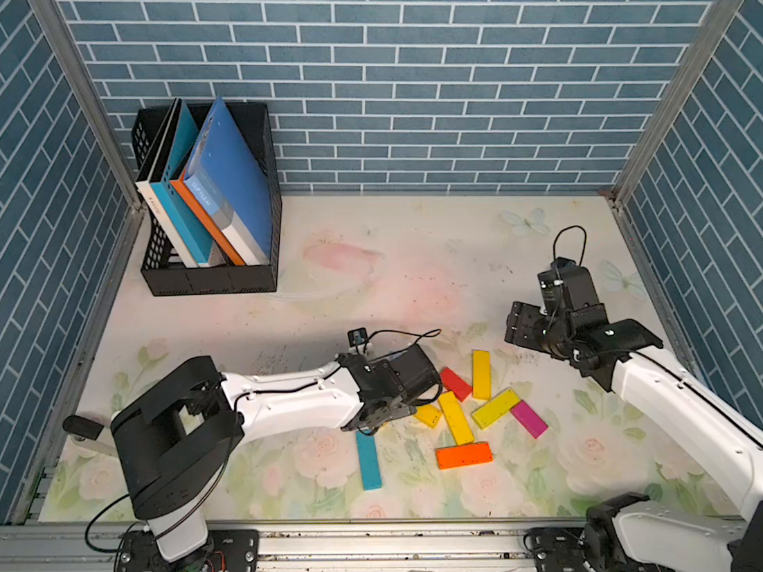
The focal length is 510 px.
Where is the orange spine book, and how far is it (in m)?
(219, 239), 0.949 m
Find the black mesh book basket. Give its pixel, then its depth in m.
(169, 273), 0.996 m
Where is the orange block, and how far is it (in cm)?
(458, 456), 85.0 cm
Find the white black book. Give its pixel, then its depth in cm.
(176, 242), 93.3 cm
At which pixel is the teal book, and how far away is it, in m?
(184, 223), 0.893 m
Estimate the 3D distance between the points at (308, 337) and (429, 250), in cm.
33.4
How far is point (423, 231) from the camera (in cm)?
117.3
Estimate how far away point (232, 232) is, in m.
0.932
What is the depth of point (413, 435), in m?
0.874
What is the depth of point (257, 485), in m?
0.822
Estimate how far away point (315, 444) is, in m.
0.863
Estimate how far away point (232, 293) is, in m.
1.055
